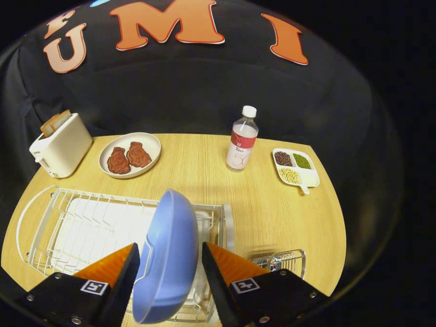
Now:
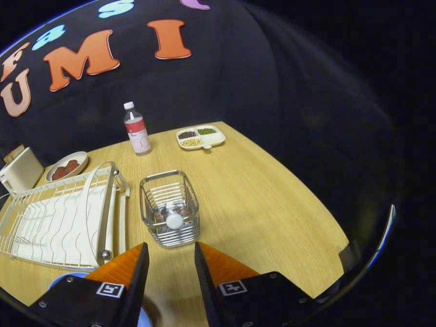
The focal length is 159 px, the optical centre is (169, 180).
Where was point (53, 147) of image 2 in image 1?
[107, 115]
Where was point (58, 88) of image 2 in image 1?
[129, 48]
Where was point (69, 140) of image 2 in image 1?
[131, 111]
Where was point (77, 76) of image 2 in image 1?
[161, 39]
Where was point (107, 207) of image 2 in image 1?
hidden
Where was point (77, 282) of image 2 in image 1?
on the gripper
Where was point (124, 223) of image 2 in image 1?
hidden
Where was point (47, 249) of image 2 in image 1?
hidden
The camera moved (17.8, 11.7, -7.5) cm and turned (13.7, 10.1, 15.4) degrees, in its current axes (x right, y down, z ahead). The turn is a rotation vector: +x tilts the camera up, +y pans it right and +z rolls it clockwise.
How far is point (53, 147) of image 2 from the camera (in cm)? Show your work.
Match in image 1: (107, 115)
Lens distortion: too large to triangulate
Depth ≈ 62.9 cm
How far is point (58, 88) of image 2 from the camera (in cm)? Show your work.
Match in image 1: (129, 48)
Lens distortion: too large to triangulate
Depth ≈ 43.3 cm
